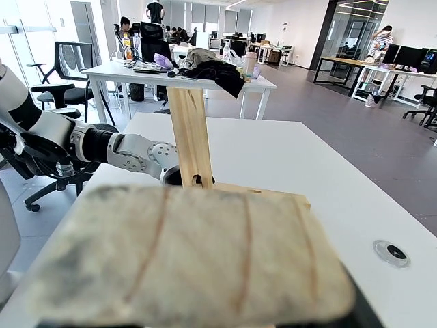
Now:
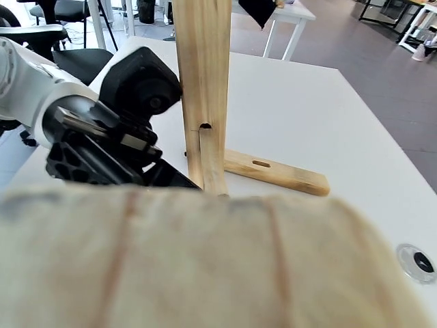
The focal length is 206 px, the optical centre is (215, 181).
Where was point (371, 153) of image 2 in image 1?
[337, 177]
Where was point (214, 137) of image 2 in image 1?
moved
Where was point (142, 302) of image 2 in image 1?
moved
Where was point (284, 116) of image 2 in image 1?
[265, 157]
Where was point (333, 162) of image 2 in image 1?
[310, 186]
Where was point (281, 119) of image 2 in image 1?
[264, 160]
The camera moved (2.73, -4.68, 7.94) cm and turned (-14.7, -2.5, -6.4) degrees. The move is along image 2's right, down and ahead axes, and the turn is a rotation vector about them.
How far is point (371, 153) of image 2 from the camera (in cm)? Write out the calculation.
Match in image 1: (337, 177)
Lens distortion: small
With the camera's turn undone = (337, 177) rotated by (14.7, 2.5, 6.4) degrees = (356, 137)
Parallax in y = 137 − 153 = -16 px
Pixels from centre = 137 − 181 = -44 px
Depth = (focal length × move down − pixels from centre × move ahead) ÷ parallax = (206 × (-4.68) − (-44) × 7.94) ÷ (-16) = (-964.08 − (-349.36)) ÷ (-16) = -614.72 ÷ (-16) = 38.4 cm
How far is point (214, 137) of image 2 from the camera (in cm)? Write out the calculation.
Match in image 1: it moved, so can't triangulate
Estimated depth ≈ 18.2 cm
